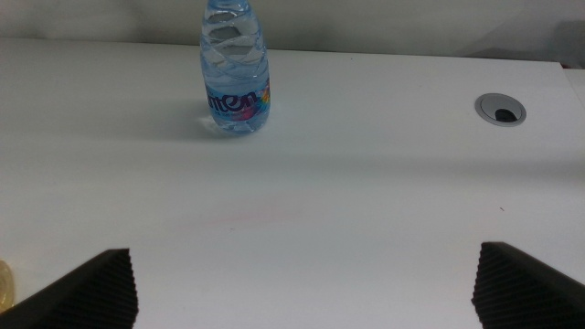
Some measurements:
### Please state the horizontal and vertical adjustment that aligns the gripper's axis with the bottle located at (234,58). I need it in centimetres. Round it.
6 centimetres to the left, 3 centimetres up.

### The small round grey grommet on the left side of the tool? (yes/no)
No.

### How far does the hand need to go straight ahead to be even with the small round grey grommet (centimetres)? Round it.
37 centimetres.

### Teleop check — nudging the hand 10 centimetres forward, would it still be short of the bottle located at (234,58)? (yes/no)
Yes.

